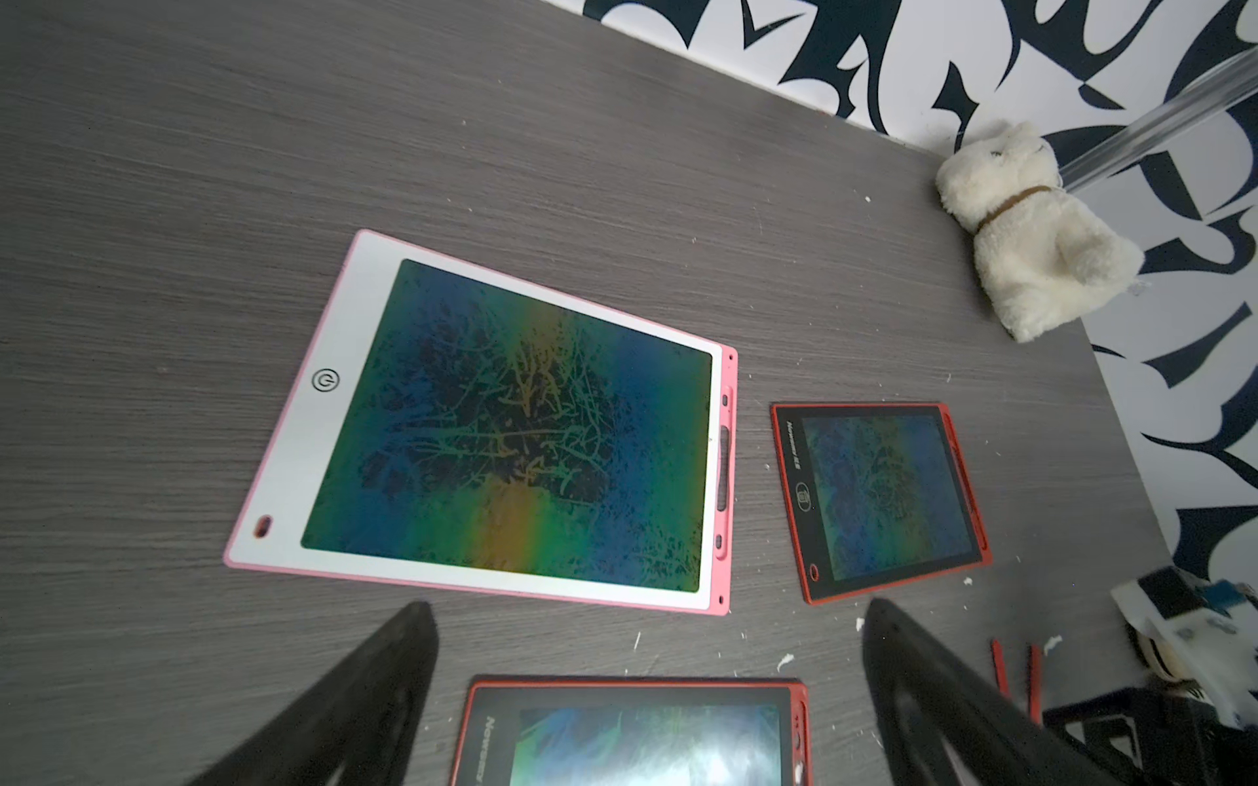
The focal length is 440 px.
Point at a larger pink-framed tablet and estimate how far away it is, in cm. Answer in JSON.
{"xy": [500, 446], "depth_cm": 27.7}
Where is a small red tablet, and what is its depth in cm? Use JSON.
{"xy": [875, 484], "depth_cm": 38.3}
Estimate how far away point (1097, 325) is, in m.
0.617
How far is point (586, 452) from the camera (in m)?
0.296
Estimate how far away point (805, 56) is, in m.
0.506
